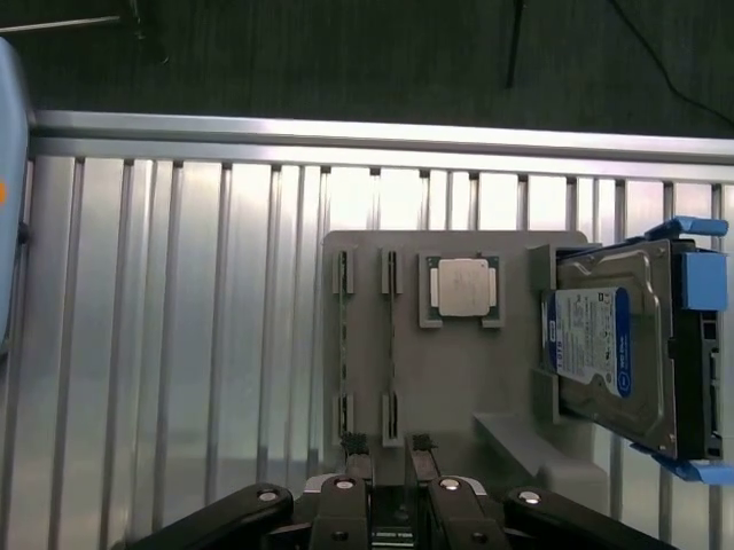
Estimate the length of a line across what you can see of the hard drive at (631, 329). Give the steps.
True size ≈ 10.3 cm
Edge pixels: (631, 243), (632, 441)
Size in the image = √((632 − 631)² + (441 − 243)²) = 198 px
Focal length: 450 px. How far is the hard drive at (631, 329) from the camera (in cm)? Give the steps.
Depth = focal length × true size ÷ size in the image = 450 × 10.3 ÷ 198 = 23.4 cm
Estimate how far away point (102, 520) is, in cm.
34.6
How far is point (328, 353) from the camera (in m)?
0.351
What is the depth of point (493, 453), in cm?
34.7
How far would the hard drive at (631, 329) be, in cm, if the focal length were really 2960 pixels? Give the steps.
Depth = focal length × true size ÷ size in the image = 2960 × 10.3 ÷ 198 = 154.0 cm
